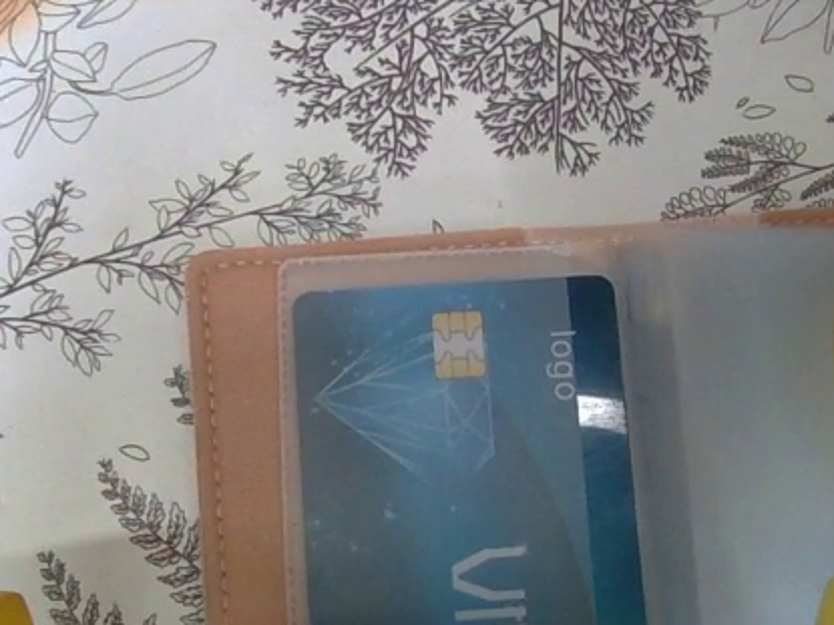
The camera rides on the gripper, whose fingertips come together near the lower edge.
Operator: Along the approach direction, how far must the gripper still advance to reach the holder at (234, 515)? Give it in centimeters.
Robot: 3.6 centimeters
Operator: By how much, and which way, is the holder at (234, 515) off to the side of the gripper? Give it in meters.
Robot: left: 0.031 meters
